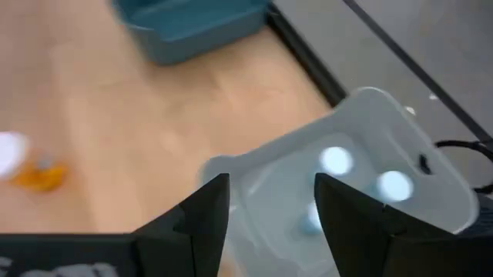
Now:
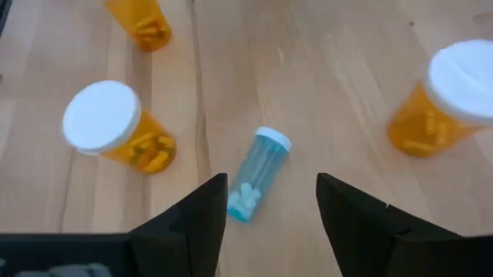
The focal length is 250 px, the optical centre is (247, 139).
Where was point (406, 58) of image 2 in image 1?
[51, 125]
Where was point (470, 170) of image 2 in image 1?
[72, 195]
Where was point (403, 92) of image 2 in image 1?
[43, 150]
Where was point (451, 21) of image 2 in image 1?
[86, 92]
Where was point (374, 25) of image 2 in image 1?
[36, 103]
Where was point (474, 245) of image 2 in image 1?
on the gripper
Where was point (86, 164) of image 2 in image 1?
out of view
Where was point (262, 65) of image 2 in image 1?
out of view
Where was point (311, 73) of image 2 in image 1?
out of view
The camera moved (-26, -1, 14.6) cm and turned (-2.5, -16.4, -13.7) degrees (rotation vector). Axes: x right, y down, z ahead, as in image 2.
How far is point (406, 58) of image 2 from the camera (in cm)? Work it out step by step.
Match in image 1: (51, 125)
Lens distortion: small
Without the rotation = (51, 125) rotated by (2.5, 16.4, 13.7) degrees = (155, 85)
Disparity in x = 155 - 406 = -251 px
Pixels from centre = 155 - 247 = -92 px
Depth = (focal length * move right - pixels from centre * move ahead) / disparity = (250 * (-26) - (-92) * 14.6) / (-251) = (-6500 - (-1343.2)) / (-251) = -5156.8 / (-251) = 20.5 cm
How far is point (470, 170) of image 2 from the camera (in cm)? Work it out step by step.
Match in image 1: (72, 195)
Lens distortion: small
Without the rotation = (72, 195) rotated by (2.5, 16.4, 13.7) degrees = (157, 148)
Disparity in x = 157 - 470 = -313 px
Pixels from centre = 157 - 247 = -90 px
Depth = (focal length * move right - pixels from centre * move ahead) / disparity = (250 * (-26) - (-90) * 14.6) / (-313) = (-6500 - (-1314)) / (-313) = -5186 / (-313) = 16.6 cm
